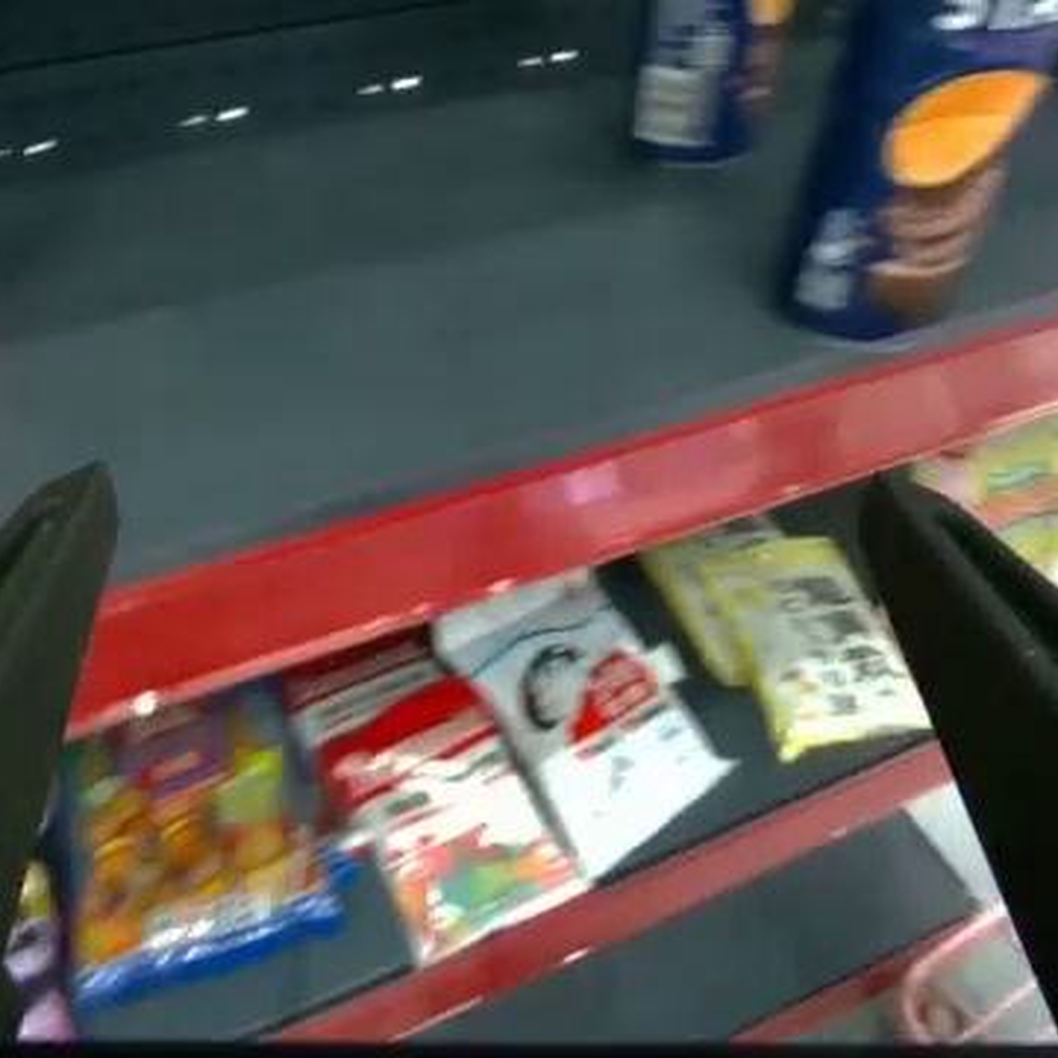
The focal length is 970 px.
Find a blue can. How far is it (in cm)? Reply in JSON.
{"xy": [689, 104], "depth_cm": 45.4}
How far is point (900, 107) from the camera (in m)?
0.30
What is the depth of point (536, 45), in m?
0.54
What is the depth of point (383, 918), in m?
0.61
